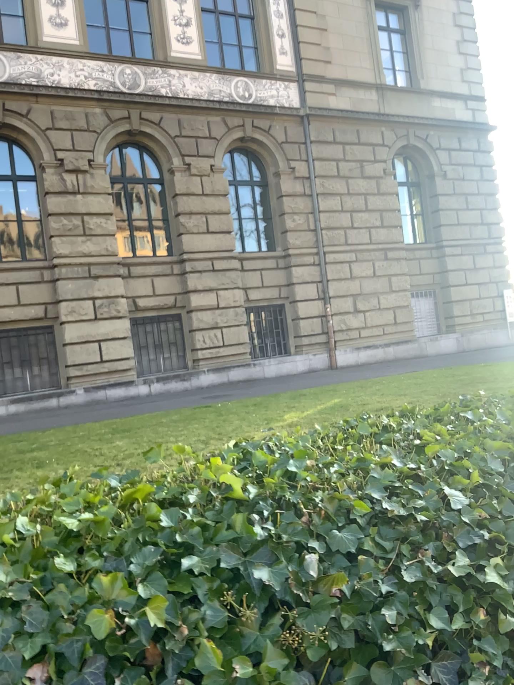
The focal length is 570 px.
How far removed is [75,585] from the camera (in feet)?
3.35

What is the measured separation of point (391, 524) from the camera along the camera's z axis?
121cm

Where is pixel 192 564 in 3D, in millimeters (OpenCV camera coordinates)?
(-119, 434, 1083)

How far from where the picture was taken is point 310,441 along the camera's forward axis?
5.53ft

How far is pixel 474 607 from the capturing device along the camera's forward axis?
41.8 inches

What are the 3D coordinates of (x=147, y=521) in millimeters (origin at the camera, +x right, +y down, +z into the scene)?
(-231, 397, 1219)

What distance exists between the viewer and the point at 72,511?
1.24 metres

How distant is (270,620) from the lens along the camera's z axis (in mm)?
1018

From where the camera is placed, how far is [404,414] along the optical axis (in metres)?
1.97

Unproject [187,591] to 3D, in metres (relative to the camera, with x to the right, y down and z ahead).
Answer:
(-0.12, 0.46, 1.03)

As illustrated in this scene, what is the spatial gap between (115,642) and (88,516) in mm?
318

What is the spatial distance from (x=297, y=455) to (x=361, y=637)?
578 mm

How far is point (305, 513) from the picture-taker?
122 cm

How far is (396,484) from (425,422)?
545 millimetres

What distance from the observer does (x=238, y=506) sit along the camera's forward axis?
1.25m

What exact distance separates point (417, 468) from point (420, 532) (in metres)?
0.24
